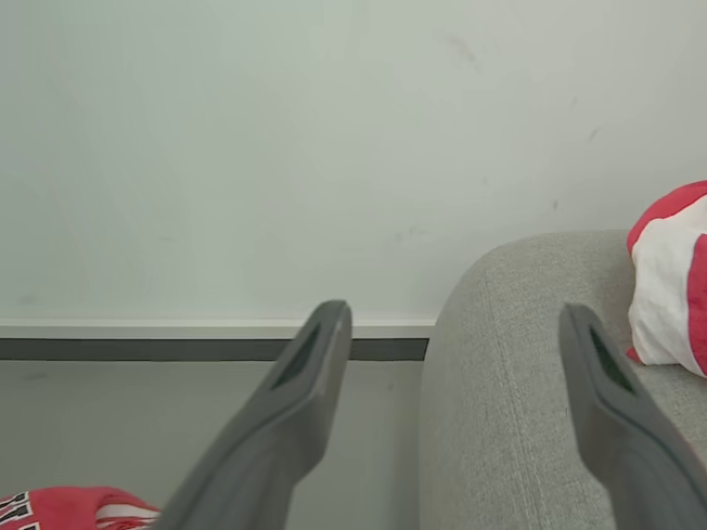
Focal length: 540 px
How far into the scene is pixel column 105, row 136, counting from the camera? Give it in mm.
About 646 millimetres.
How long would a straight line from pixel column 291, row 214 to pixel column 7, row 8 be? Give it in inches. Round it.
About 13 inches apart.
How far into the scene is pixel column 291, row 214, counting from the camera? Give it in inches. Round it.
27 inches, roughly.
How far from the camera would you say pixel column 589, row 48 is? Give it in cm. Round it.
Somewhere near 53 centimetres.
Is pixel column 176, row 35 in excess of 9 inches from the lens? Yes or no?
Yes.
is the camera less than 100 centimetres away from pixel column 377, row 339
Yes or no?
Yes.
